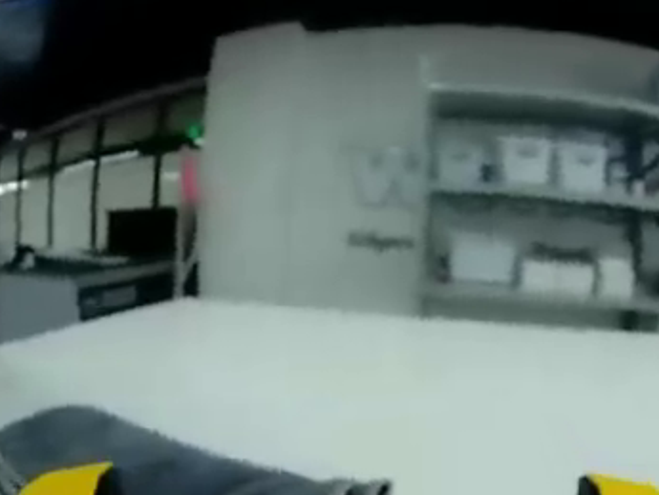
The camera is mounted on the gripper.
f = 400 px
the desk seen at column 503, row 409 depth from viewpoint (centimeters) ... 48.4
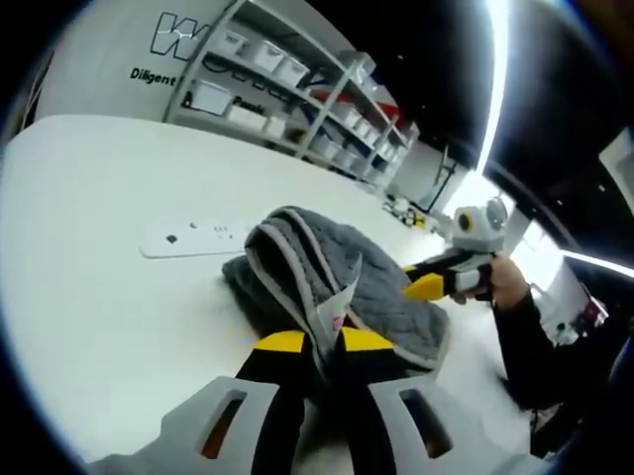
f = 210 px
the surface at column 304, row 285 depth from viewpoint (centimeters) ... 10.7
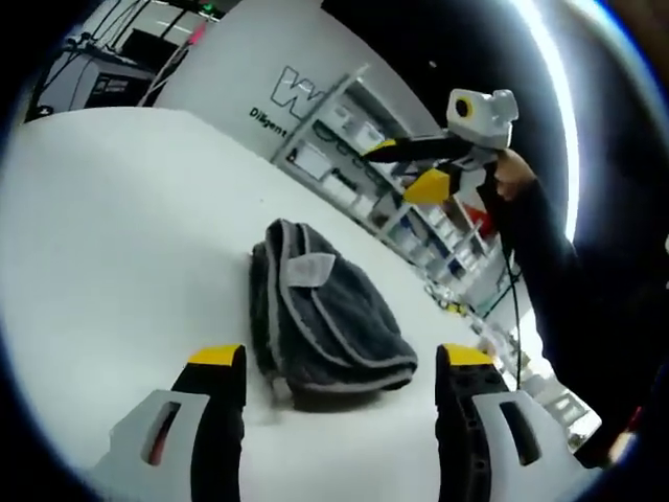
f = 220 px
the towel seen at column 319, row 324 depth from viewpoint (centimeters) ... 16.5
